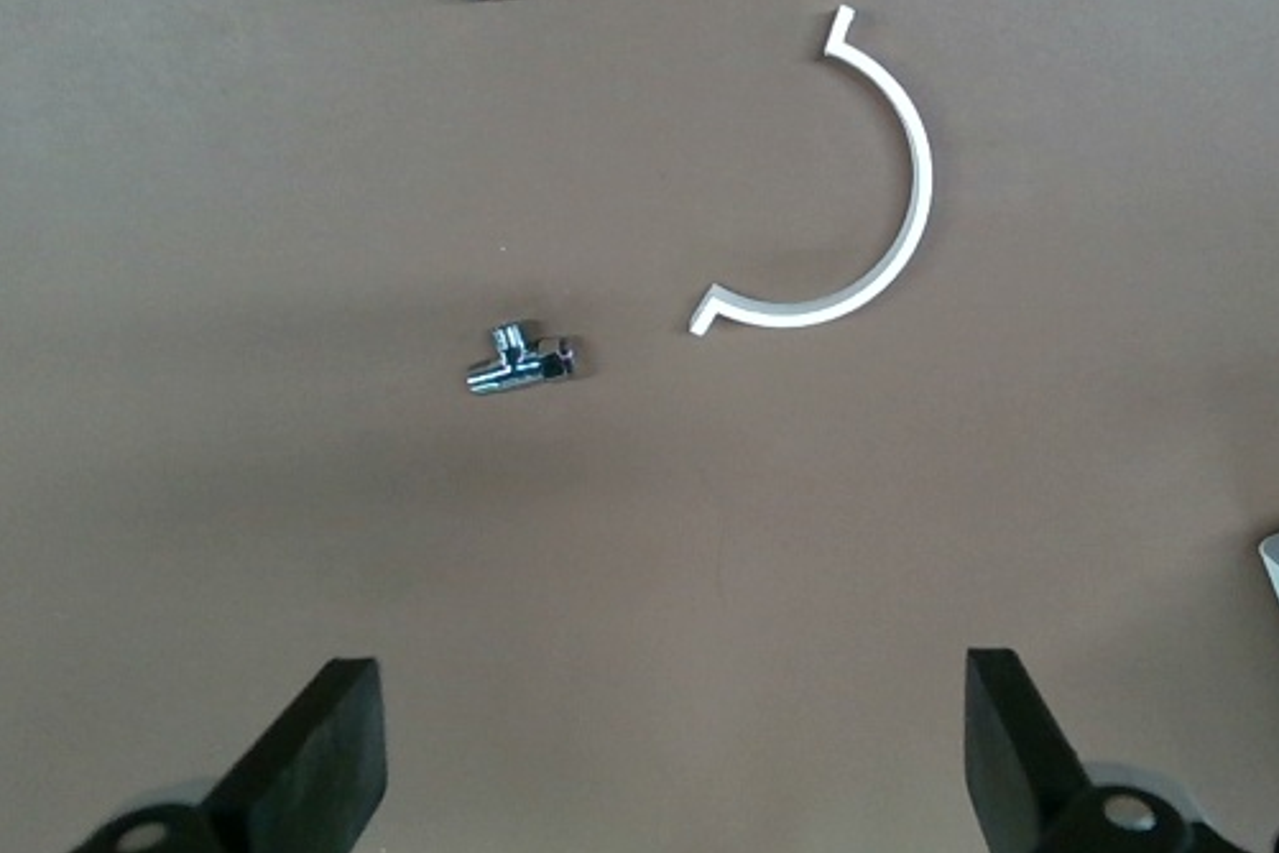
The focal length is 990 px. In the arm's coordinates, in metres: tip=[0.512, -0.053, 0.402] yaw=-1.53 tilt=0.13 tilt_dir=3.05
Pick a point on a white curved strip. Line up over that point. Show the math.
White curved strip: at (718, 302)
Where the gripper would land: (734, 257)
Offset right in the image ≈ -0.009 m
Offset up in the image ≈ -0.023 m
Image right, in the arm's axes = (cos(yaw), sin(yaw)) = (cos(-1.53), sin(-1.53)) = (0.041, -0.999)
Image up, in the arm's axes = (-sin(yaw), cos(yaw)) = (0.999, 0.041)
Move = offset right * image right + offset up * image up = -0.009 * (0.041, -0.999) + (-0.023) * (0.999, 0.041) = (-0.023, 0.008) m
New position = tip + move = (0.512, -0.053) + (-0.023, 0.008) = (0.489, -0.045) m
Distance to move = sqrt((-0.023)^2 + 0.008^2) = 0.024 m
Already lined up (within 0.02 m)? 0.024 >= 0.02, so no
